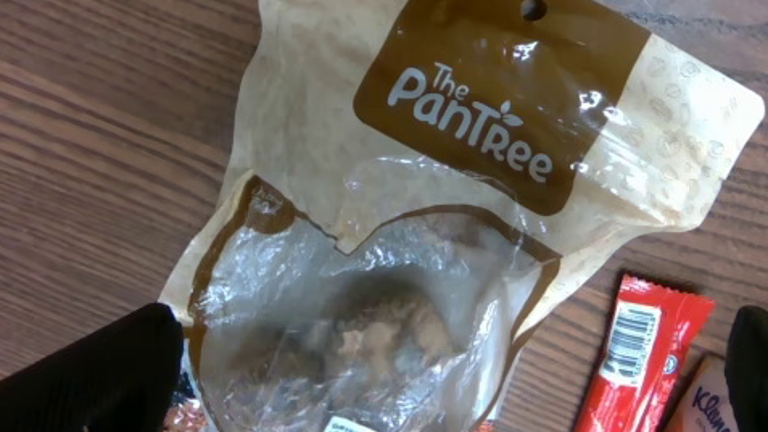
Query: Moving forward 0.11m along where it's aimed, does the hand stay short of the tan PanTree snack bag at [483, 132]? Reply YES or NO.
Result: NO
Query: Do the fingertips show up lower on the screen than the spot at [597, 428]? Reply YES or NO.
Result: NO
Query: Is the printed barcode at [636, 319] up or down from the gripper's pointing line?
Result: down
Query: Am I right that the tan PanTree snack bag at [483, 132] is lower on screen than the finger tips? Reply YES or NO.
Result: NO
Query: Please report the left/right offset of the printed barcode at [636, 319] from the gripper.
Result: 0.069m right
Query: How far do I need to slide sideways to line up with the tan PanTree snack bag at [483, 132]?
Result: 0.011m right
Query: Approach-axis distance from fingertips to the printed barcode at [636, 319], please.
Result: ~0.072m
